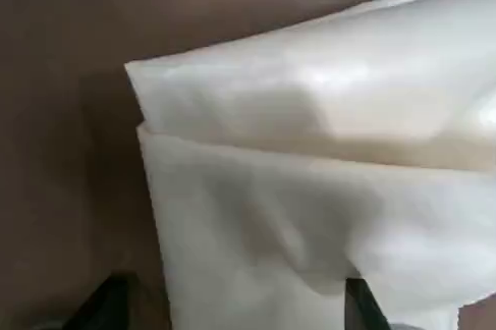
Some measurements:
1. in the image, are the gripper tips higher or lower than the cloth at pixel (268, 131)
lower
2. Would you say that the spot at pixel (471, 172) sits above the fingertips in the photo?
yes
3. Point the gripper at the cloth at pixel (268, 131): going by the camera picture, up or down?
up
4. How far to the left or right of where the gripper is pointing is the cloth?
0.012 meters right
